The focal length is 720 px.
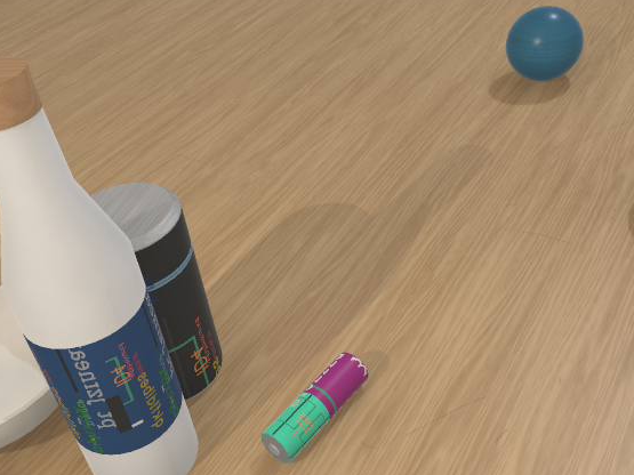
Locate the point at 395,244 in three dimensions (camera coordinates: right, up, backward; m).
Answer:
(0.056, -0.005, -0.525)

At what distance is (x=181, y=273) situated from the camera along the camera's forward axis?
0.382m

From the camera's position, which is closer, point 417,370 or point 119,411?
point 119,411

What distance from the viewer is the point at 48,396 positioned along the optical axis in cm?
39.0

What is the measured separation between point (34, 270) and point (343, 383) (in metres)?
0.186

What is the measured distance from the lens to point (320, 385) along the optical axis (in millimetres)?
399

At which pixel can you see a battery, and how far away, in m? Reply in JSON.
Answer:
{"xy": [314, 408], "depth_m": 0.389}

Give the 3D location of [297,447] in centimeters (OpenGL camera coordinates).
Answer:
(-1.0, -11.0, -37.8)

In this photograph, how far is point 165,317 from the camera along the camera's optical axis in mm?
384

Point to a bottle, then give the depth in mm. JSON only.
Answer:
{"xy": [77, 291], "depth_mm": 294}

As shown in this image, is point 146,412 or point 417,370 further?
point 417,370

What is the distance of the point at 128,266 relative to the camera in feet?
1.024

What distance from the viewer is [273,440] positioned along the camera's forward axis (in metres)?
0.376

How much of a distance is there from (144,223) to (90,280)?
0.244ft

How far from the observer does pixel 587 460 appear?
1.212ft

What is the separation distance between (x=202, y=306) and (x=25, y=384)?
0.452 ft

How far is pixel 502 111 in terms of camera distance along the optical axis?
0.661 m

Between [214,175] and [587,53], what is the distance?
38.9 centimetres

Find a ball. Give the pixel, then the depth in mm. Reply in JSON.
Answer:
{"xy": [544, 43], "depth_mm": 652}

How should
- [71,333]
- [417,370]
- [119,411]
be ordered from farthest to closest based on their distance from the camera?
[417,370] > [119,411] > [71,333]
